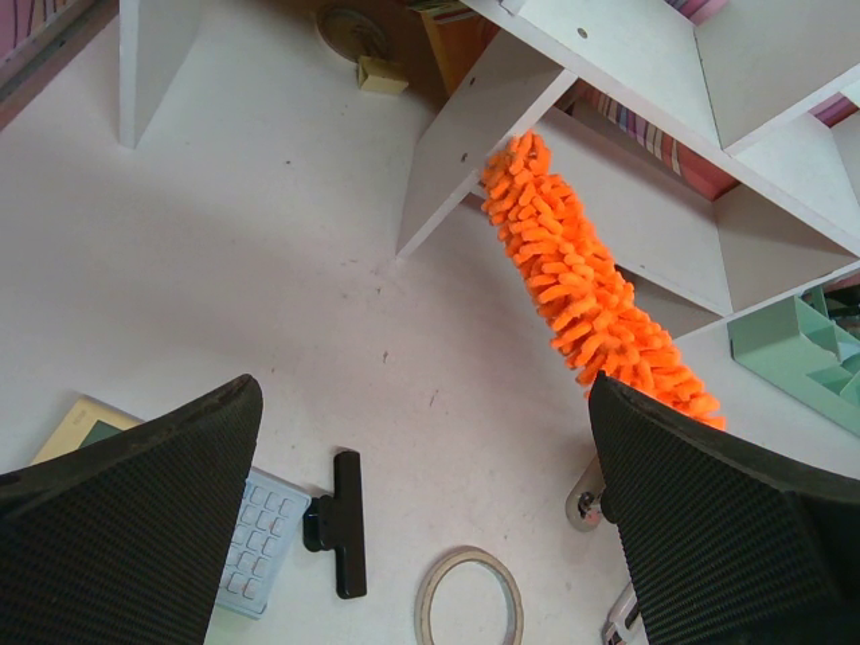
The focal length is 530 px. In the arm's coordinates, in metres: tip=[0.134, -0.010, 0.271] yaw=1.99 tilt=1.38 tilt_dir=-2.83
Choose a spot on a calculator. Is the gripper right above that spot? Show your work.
Calculator: pixel (273, 509)
Spot straight below the gripper: (240, 506)
Error right in the picture: about 0.018 m
Error up in the picture: about -0.003 m
Picture right, in the arm's axes = (cos(yaw), sin(yaw)) = (cos(1.99), sin(1.99)) = (-0.407, 0.913)
Picture up, in the arm's axes = (-sin(yaw), cos(yaw)) = (-0.913, -0.407)
Move = error right * picture right + error up * picture up = 0.018 * (-0.407, 0.913) + (-0.003) * (-0.913, -0.407) = (-0.005, 0.018) m
Target = tip + move = (0.134, -0.010) + (-0.005, 0.018) = (0.129, 0.008) m
Length of the move = sqrt((-0.005)^2 + 0.018^2) = 0.019 m
Lined up (within 0.02 m)? 0.019 < 0.02, so yes
